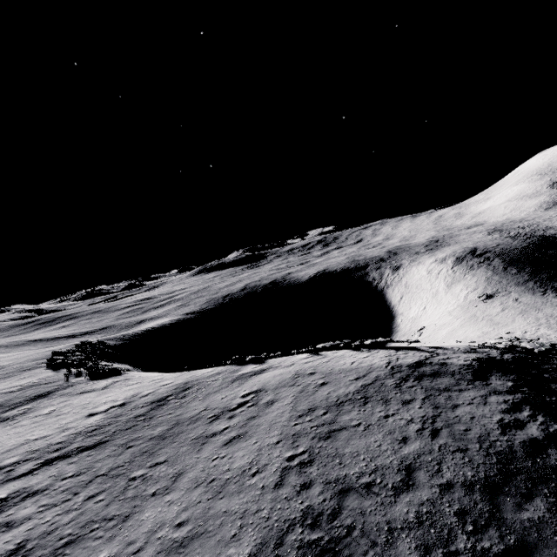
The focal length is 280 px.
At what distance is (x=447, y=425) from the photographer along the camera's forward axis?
417 inches

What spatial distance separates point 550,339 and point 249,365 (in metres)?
34.3

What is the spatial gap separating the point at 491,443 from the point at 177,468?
37.9 ft

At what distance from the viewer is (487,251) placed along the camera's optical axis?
68938mm

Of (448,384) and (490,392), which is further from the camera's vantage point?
(448,384)

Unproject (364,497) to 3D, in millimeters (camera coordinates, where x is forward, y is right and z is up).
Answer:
(8312, 2559, -6533)

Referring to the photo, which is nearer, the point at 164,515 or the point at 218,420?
the point at 164,515

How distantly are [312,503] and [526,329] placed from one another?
45.6 meters

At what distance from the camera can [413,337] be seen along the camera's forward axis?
198 feet

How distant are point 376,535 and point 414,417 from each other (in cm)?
514

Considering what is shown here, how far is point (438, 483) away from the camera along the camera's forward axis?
27.5 ft

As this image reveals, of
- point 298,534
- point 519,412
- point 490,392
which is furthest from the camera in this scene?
point 490,392

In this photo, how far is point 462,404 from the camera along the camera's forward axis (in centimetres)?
1187

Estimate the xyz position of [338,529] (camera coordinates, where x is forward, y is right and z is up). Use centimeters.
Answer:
(755, 162, -680)

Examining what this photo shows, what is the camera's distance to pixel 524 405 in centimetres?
1147

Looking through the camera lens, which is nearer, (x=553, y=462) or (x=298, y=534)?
(x=298, y=534)

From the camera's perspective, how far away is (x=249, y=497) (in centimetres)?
898

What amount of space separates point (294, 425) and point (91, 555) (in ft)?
24.7

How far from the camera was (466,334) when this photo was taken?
47.3 metres

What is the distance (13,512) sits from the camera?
10719 millimetres

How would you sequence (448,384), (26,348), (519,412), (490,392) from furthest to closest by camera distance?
(26,348)
(448,384)
(490,392)
(519,412)

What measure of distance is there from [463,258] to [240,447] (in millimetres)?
77140

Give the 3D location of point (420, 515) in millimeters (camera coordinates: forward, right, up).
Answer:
(7555, 3860, -6433)
